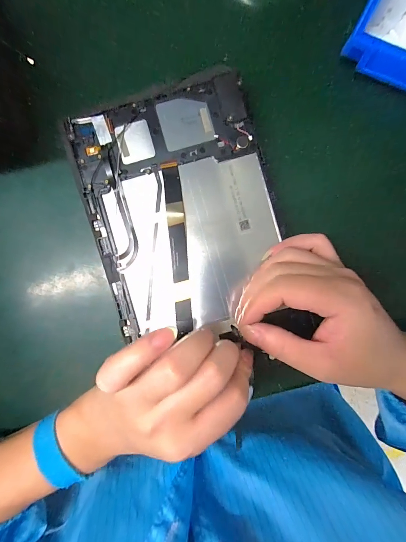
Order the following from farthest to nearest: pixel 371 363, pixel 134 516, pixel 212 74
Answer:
pixel 212 74 → pixel 134 516 → pixel 371 363

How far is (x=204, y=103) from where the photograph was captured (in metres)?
0.228

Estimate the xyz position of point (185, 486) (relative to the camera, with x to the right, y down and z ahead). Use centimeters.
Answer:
(-1.2, 14.9, 19.3)

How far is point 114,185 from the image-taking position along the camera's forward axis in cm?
22.6

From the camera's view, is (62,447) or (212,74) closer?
(62,447)

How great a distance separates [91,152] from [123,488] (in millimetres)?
266

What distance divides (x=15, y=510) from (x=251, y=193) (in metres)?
0.301

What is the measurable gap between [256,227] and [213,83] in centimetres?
12.2

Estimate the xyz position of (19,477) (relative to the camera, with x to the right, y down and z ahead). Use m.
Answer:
(-0.141, 0.159, 0.215)

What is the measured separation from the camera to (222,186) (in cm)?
22.8

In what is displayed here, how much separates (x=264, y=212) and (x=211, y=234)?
4.6cm

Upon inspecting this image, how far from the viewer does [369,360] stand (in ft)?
0.561

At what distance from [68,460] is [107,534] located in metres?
0.056

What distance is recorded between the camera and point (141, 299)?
0.228m

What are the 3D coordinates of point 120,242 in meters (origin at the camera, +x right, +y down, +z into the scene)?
(-0.067, -0.023, 0.226)

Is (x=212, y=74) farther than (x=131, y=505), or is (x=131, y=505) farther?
(x=212, y=74)

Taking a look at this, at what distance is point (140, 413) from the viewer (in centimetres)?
14.7

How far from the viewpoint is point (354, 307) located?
160mm

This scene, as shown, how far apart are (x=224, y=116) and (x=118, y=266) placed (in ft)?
0.491

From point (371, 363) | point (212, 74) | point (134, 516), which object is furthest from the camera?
point (212, 74)

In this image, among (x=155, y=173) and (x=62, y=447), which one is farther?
(x=155, y=173)

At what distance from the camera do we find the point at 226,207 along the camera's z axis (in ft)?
0.747

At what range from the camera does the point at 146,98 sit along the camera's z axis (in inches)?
8.93
